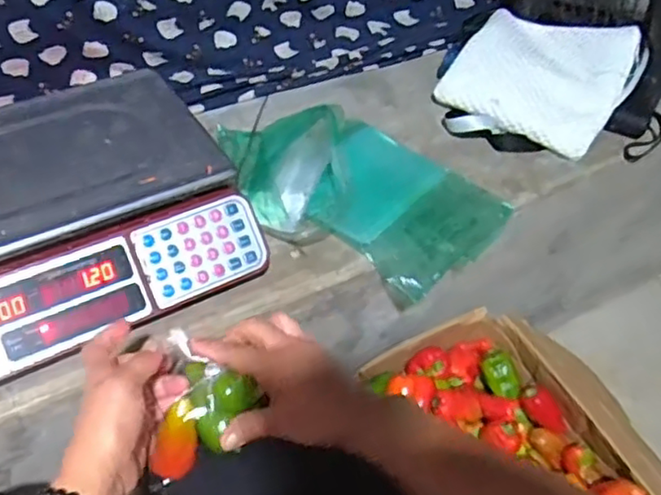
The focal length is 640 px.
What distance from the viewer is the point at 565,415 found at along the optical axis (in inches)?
33.68

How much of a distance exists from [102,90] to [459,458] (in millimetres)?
652

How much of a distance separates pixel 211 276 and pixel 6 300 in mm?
198

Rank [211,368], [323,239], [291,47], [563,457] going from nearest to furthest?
1. [211,368]
2. [323,239]
3. [563,457]
4. [291,47]

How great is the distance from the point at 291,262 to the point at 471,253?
22.7 cm

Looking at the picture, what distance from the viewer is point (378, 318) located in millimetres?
830

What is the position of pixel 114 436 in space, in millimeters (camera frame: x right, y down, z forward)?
(-139, 122, 395)

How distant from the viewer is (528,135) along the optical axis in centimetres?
91.0

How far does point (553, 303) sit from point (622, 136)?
14.12 inches

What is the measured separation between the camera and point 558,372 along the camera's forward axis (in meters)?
0.838

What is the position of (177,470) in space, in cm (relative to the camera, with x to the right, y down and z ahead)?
(-12.0, 17.4, 48.6)

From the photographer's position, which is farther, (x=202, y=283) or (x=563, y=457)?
(x=563, y=457)

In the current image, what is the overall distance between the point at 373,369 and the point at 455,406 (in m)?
0.111

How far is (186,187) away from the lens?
0.644m

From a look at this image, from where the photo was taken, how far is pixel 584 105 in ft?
2.978

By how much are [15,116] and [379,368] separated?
1.840ft

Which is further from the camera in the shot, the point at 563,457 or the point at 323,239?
the point at 563,457

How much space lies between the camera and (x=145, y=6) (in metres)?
0.813

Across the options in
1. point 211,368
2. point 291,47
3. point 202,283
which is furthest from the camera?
point 291,47

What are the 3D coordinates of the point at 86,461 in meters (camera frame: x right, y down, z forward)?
(-0.152, 0.134, 0.382)

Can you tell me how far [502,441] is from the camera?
82.2 cm

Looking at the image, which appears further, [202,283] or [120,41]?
[120,41]

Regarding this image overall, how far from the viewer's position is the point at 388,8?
106.2 centimetres
